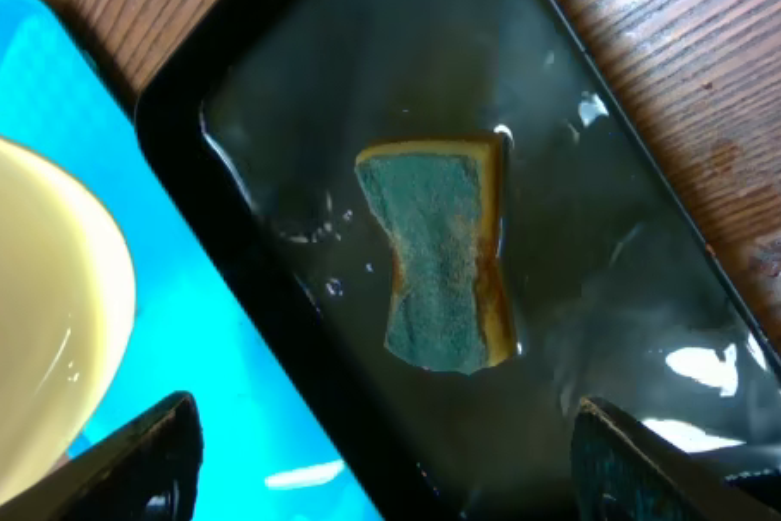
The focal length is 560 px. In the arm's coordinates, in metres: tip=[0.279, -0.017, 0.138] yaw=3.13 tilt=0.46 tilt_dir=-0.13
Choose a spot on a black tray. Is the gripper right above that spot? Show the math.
Black tray: at (647, 257)
Going straight down, the gripper lands at: (550, 189)
Offset right in the image ≈ 0.037 m
Offset up in the image ≈ -0.021 m
Image right, in the arm's axes = (cos(yaw), sin(yaw)) = (cos(3.13), sin(3.13)) = (-1.000, 0.012)
Image up, in the arm's axes = (-sin(yaw), cos(yaw)) = (-0.012, -1.000)
Move = offset right × image right + offset up × image up = 0.037 × (-1.000, 0.012) + (-0.021) × (-0.012, -1.000) = (-0.037, 0.021) m
Target = tip + move = (0.279, -0.017) + (-0.037, 0.021) = (0.242, 0.004) m
Distance to move = √((-0.037)² + 0.021²) = 0.043 m
Lined up (within 0.02 m)? 0.043 ≥ 0.02, so no
